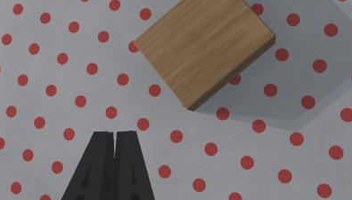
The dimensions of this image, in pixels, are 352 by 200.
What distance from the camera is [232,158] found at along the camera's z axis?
8.39 inches

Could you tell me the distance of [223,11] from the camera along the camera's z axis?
0.198 metres

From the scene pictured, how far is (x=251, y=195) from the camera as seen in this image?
21.1 centimetres

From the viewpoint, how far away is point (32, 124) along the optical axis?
0.759ft

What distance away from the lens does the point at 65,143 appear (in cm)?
22.7

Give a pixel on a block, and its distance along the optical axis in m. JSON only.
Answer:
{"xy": [205, 41], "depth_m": 0.199}
